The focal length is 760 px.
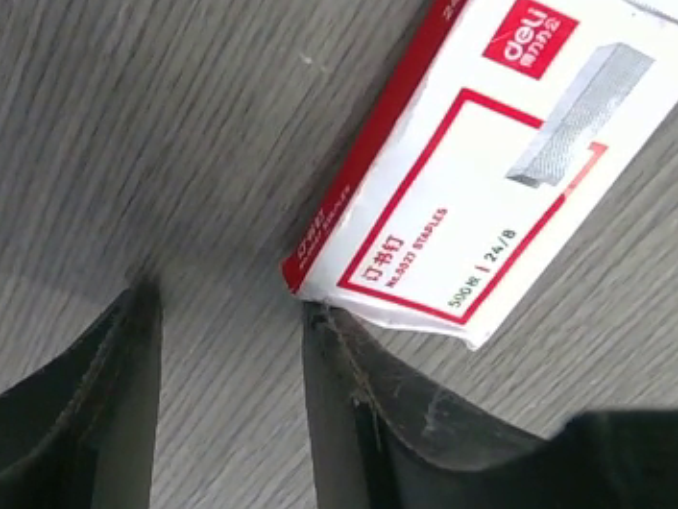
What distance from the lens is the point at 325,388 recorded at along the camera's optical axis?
111mm

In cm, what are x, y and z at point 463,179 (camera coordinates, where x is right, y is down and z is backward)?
(2.0, -1.2, -12.4)

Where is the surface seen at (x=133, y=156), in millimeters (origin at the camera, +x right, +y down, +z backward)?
(-36, -17, -127)

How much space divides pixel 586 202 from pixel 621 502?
0.10 m

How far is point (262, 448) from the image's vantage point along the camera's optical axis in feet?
0.59

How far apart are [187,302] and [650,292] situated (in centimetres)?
9.4

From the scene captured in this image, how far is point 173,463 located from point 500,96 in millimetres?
117

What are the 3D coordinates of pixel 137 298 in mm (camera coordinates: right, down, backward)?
(-37, 8, -135)

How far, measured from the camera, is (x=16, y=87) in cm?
11.6

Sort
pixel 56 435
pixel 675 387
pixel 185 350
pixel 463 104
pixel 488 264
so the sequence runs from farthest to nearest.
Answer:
pixel 675 387 → pixel 185 350 → pixel 488 264 → pixel 463 104 → pixel 56 435

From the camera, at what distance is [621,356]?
0.17 m

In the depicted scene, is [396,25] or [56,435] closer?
[56,435]

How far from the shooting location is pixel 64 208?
0.13 m

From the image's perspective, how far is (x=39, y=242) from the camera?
136 mm

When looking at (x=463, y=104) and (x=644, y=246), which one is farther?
(x=644, y=246)

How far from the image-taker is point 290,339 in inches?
6.24

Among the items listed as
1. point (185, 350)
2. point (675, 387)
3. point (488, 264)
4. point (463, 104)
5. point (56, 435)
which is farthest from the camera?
point (675, 387)

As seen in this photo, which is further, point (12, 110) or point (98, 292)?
point (98, 292)

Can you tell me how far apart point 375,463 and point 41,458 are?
1.26 inches

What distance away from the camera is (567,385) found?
177mm

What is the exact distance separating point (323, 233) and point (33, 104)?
54 mm

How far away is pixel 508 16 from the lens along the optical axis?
0.352 feet

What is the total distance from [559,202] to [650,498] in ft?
0.33
